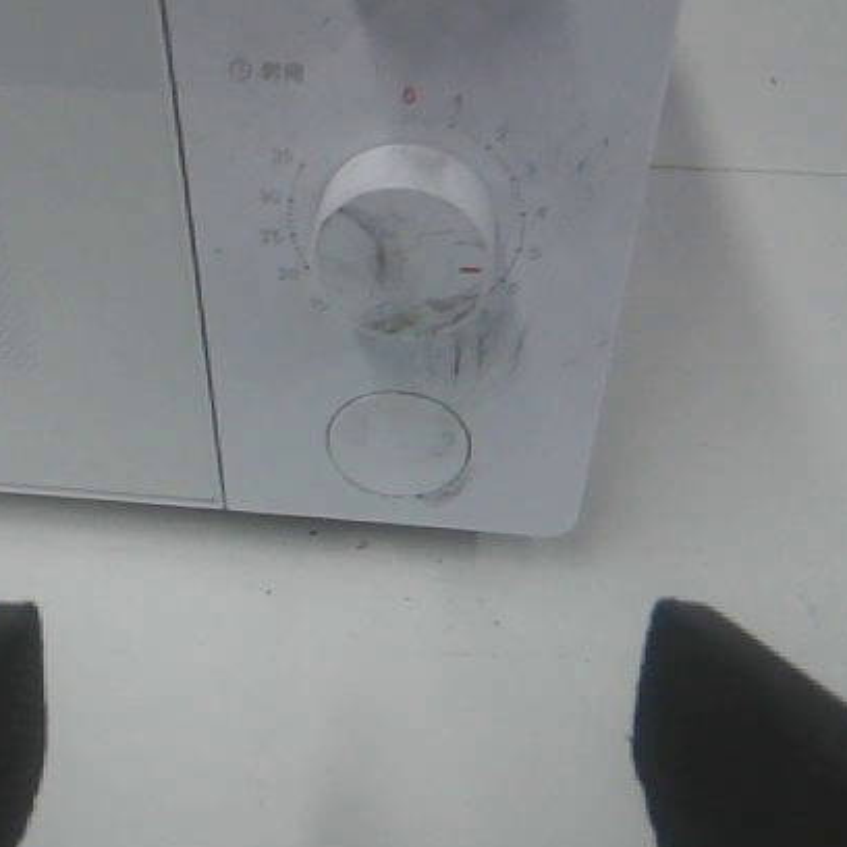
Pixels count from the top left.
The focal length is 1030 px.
<question>From fingertips to the microwave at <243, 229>, what's the distance? I need it in mm. Return JSON.</question>
<answer>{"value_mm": 125}</answer>
<question>Along the approach vector, what's the offset from the TCP to the round button at <399, 445>? I need it in mm. Return JSON.</question>
<answer>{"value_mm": 135}</answer>
<question>Is the target, the round button at <399, 445>, left or right of where the fingers are? Return JSON.</question>
<answer>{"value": "right"}</answer>
